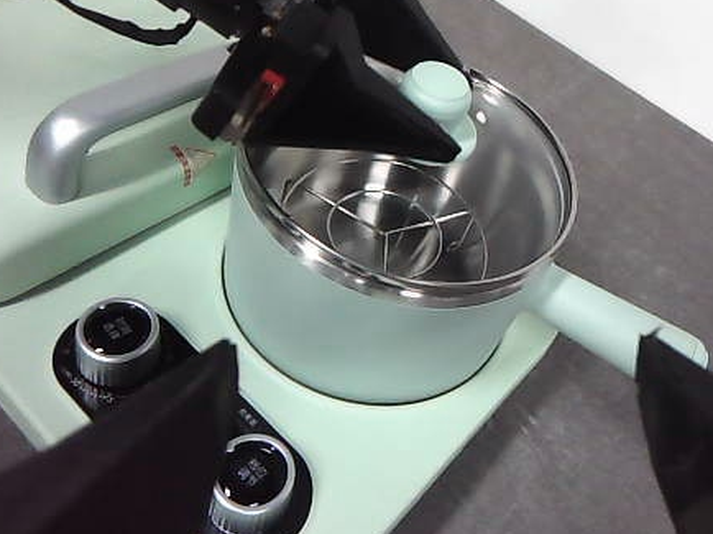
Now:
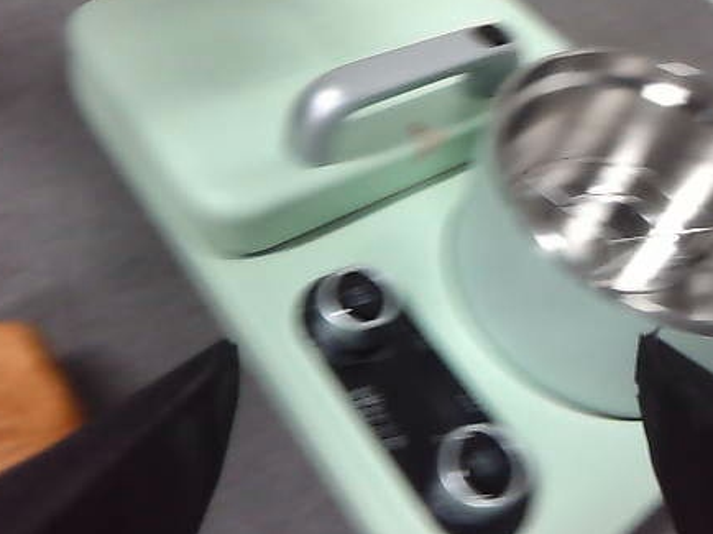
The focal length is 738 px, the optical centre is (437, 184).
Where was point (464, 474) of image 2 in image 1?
[233, 485]
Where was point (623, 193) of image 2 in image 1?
[392, 185]
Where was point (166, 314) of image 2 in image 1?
out of view
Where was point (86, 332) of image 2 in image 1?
out of view
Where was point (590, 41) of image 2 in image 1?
hidden
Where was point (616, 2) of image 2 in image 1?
hidden
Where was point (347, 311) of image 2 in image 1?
[104, 344]
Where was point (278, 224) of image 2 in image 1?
[26, 266]
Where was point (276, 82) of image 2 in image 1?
[18, 120]
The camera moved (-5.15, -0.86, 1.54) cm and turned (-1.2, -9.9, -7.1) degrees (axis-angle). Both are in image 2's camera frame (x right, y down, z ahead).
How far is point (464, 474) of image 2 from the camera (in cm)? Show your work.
In image 1: (233, 485)
Lens distortion: small
With the camera's turn undone = (233, 485) rotated by (1.2, 9.9, 7.1) degrees = (333, 438)
Shift in x = 333 - 464 = -131 px
Pixels from centre = 333 - 437 = -104 px
Depth = (focal length · move right - pixels from centre · move ahead) / shift = (738 · (-5.15) - (-104) · 1.54) / (-131) = (-3800.7 - (-160.16)) / (-131) = -3640.54 / (-131) = 27.8 cm
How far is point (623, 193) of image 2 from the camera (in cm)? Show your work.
In image 1: (392, 185)
Lens distortion: small
With the camera's turn undone = (392, 185) rotated by (1.2, 9.9, 7.1) degrees = (521, 172)
Shift in x = 521 - 623 = -102 px
Pixels from centre = 521 - 437 = 84 px
Depth = (focal length · move right - pixels from centre · move ahead) / shift = (738 · (-5.15) - 84 · 1.54) / (-102) = (-3800.7 - 129.36) / (-102) = -3930.06 / (-102) = 38.5 cm
